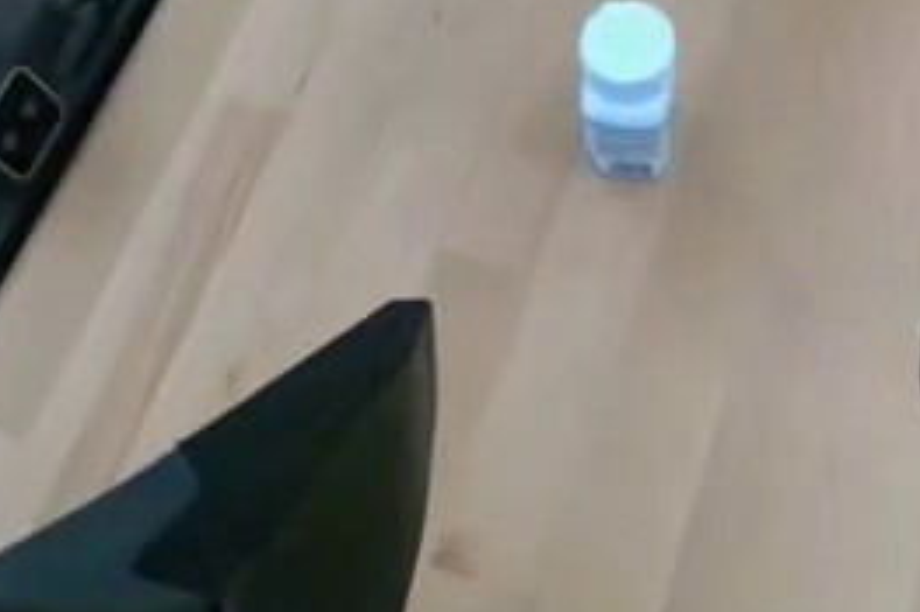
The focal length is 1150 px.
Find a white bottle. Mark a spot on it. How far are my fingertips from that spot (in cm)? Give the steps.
Where the fingertips would meet: pixel (702, 358), depth ~ 10.9 cm
White bottle: pixel (627, 47), depth ~ 46.2 cm
Ahead = object depth - fingertip depth = 46.2 - 10.9 = 35.3 cm
Right of the fingertips ~ 0.4 cm
Down from the fingertips ~ -6.6 cm
Distance = sqrt(ahead**2 + right**2 + down**2) = sqrt(35.3**2 + 0.4**2 + (-6.6)**2) = 35.9 cm
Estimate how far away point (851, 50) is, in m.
0.552
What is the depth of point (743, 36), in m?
0.559
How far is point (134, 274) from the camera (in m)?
0.526
